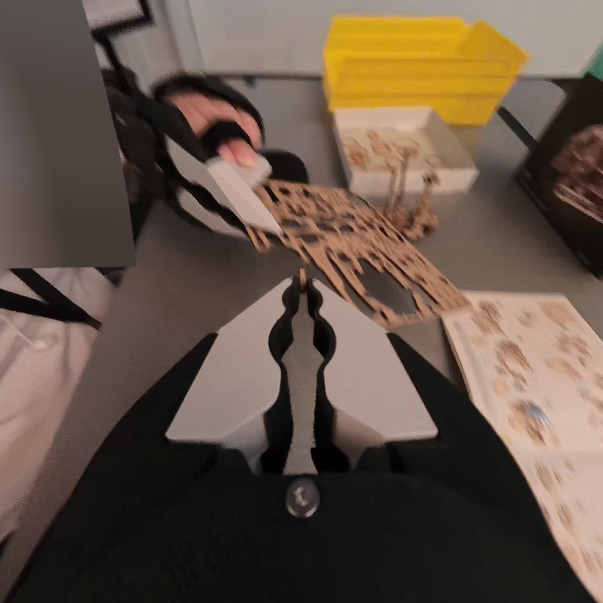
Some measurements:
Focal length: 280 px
* **the cut-out wooden sheet at (352, 253) distance from viewpoint:** 225 mm
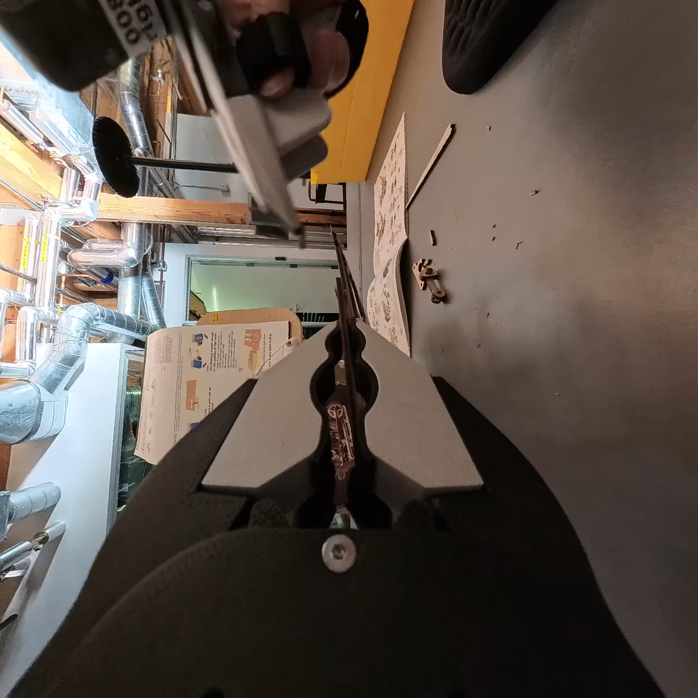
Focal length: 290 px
* **the grey worktable at (566, 340) distance from viewpoint:** 137 mm
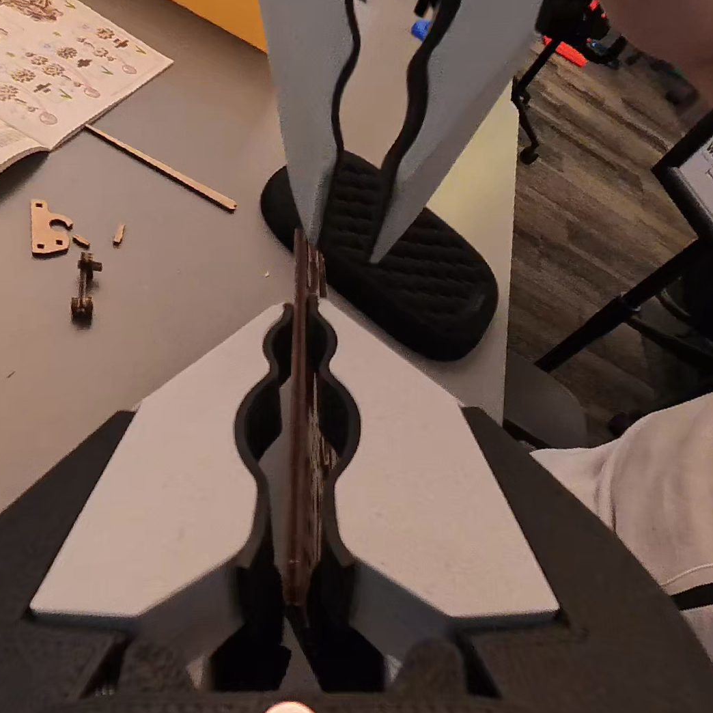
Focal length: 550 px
* **the thin wooden sheet at (300, 444) distance from viewpoint:** 110 mm
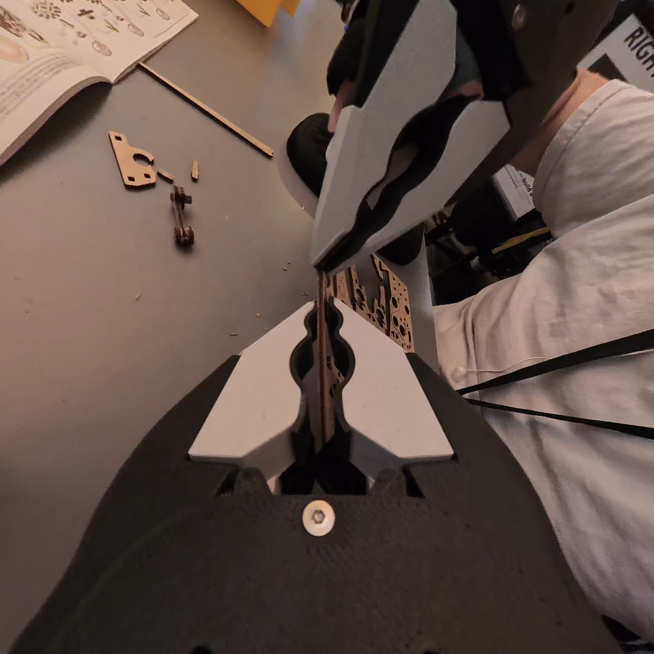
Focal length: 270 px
* **the point at (613, 133) distance from viewpoint:** 272 mm
